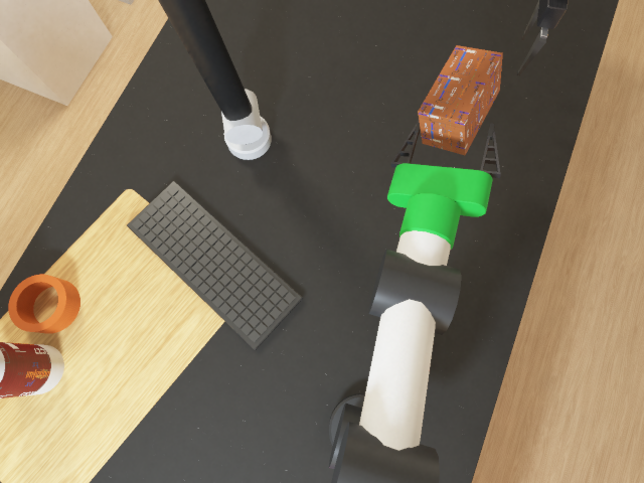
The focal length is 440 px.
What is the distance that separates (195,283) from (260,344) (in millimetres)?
169

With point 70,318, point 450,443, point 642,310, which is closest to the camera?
point 450,443

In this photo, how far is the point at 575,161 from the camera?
5.294 feet

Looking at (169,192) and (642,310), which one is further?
(642,310)

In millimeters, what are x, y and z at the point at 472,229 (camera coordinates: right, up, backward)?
(298, 23, -875)

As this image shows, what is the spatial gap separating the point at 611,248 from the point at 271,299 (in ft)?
4.273

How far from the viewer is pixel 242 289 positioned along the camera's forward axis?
83.5 centimetres

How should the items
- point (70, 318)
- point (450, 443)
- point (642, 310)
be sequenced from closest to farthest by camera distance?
1. point (450, 443)
2. point (70, 318)
3. point (642, 310)

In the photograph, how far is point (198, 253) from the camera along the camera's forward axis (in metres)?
0.852

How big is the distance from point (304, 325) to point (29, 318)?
0.511 meters

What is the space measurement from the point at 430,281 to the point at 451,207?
0.110 metres

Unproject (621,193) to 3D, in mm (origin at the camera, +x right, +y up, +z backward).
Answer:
(1070, 171, -1578)

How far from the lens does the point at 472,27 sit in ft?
3.283

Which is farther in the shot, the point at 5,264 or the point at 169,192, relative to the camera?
the point at 5,264

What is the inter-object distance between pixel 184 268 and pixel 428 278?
1.646ft

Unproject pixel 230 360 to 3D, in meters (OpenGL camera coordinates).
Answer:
(-0.168, -0.220, -0.815)

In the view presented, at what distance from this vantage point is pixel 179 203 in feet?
2.898

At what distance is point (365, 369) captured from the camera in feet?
2.649

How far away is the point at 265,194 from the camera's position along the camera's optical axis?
901 millimetres

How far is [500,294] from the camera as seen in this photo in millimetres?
840

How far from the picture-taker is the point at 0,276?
5.029 ft

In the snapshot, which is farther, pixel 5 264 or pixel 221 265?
pixel 5 264

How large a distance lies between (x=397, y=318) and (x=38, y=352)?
63.4cm
